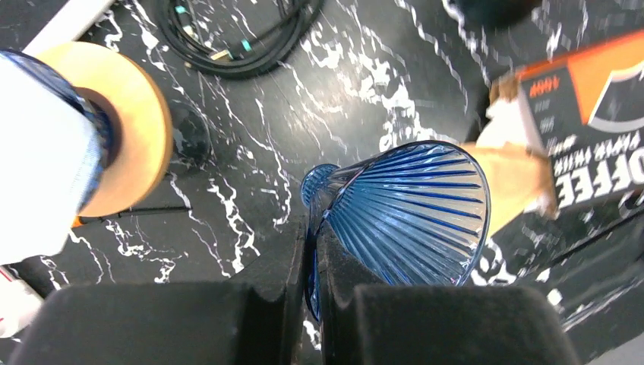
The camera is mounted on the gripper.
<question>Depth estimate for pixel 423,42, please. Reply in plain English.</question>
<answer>Roughly 13.4 in from the viewpoint.</answer>
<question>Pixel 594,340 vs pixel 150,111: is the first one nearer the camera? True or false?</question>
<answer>False.</answer>
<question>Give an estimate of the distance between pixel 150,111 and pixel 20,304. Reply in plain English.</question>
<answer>I'd say 12.9 in.</answer>
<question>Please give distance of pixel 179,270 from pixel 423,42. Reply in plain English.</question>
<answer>Approximately 14.7 in.</answer>
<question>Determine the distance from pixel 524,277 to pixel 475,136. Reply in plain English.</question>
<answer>Approximately 6.6 in.</answer>
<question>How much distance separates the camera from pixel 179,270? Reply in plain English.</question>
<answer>I'd say 15.2 in.</answer>
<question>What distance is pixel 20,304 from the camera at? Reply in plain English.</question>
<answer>It's roughly 14.6 in from the lens.</answer>
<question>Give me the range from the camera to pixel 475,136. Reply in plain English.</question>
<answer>13.7 in from the camera.</answer>
